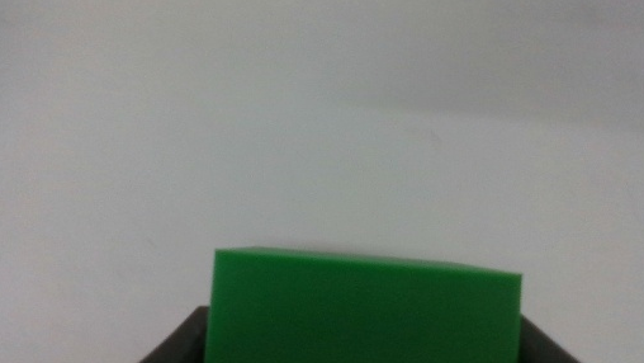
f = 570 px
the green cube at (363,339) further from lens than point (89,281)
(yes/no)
no
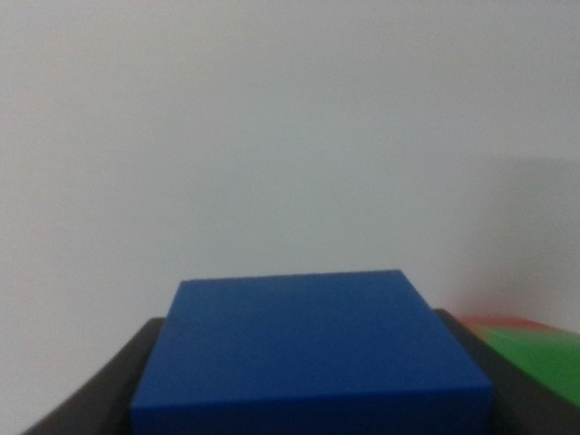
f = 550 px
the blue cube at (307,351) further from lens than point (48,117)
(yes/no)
no
